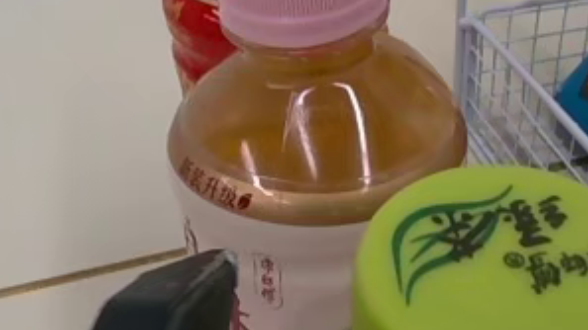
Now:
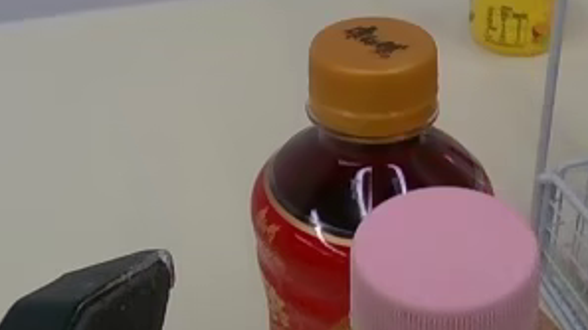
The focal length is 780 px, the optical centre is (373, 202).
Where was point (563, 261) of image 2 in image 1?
[491, 113]
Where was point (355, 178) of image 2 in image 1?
out of view
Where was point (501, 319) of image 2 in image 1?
out of view
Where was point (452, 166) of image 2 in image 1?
out of view
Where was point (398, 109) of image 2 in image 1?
out of view
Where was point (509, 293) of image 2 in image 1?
out of view
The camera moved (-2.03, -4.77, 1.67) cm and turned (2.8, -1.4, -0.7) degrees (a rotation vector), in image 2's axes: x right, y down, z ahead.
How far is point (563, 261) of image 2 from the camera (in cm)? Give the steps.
Same point in image 1: (491, 113)
Lens distortion: small
Without the rotation = (491, 113) rotated by (-2.8, 1.4, 0.7) degrees = (511, 153)
Shift in y = 153 - 261 = -108 px
Pixels from centre = 153 - 202 = -49 px
Depth = (focal length * move down - pixels from centre * move ahead) / shift = (780 * (-4.77) - (-49) * 1.67) / (-108) = (-3720.6 - (-81.83)) / (-108) = -3638.77 / (-108) = 33.7 cm
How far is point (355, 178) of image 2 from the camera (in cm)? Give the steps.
Same point in image 1: out of view, so can't triangulate
Estimated depth ~ 18.0 cm
